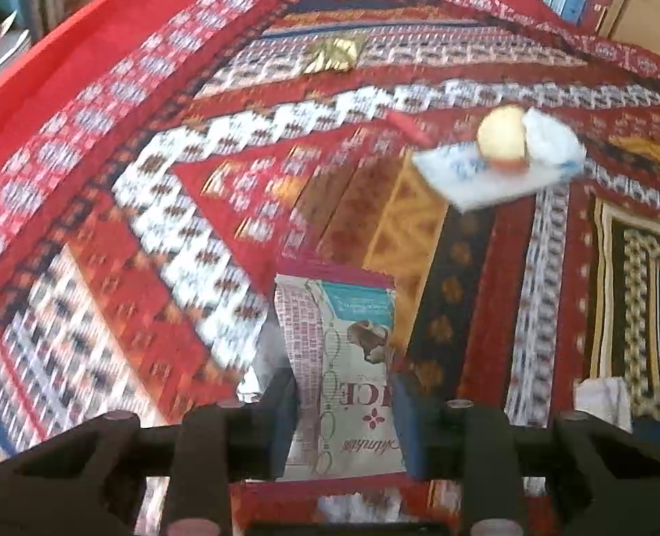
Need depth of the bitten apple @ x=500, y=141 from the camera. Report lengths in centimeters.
About 35 cm from the camera.
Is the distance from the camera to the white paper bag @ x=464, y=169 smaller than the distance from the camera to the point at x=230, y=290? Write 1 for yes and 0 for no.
0
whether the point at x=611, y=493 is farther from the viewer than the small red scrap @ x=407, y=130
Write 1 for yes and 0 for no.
0
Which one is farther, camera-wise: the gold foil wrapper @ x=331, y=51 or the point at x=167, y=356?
The gold foil wrapper @ x=331, y=51 is farther.
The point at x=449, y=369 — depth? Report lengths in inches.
That's 10 in.
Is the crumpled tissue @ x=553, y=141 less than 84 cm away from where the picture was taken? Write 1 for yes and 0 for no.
1
